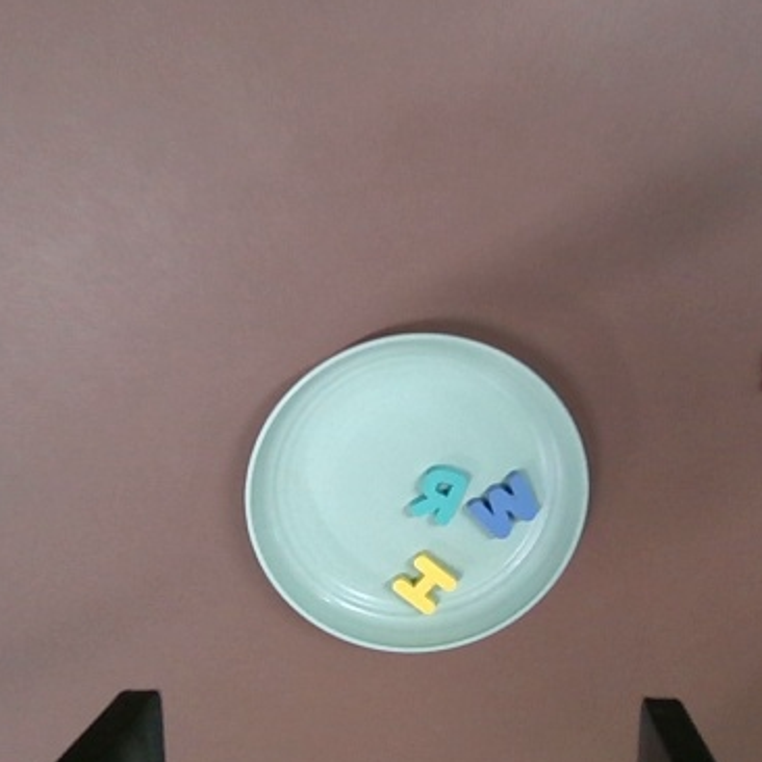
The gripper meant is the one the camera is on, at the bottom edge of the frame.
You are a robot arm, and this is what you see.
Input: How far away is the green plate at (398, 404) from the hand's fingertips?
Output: I'd put it at 0.319 m.
